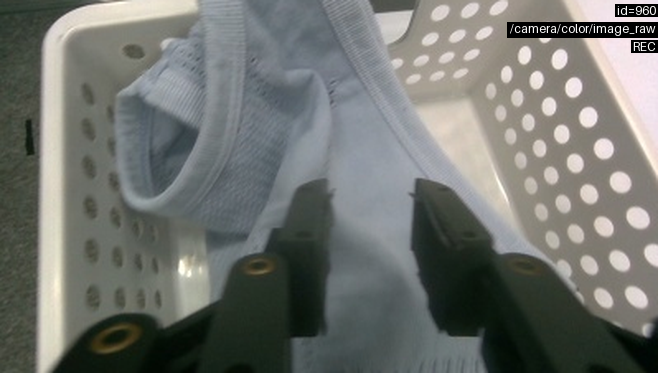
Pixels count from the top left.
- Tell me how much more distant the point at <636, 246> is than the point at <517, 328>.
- 8.1 cm
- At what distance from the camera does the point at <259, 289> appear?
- 6.4 cm
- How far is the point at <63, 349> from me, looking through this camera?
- 9.7 cm
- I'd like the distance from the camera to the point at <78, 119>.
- 12.6 cm
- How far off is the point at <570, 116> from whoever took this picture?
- 15.8 cm
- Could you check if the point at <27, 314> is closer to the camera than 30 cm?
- Nope
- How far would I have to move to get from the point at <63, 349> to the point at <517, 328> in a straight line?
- 11.1 cm
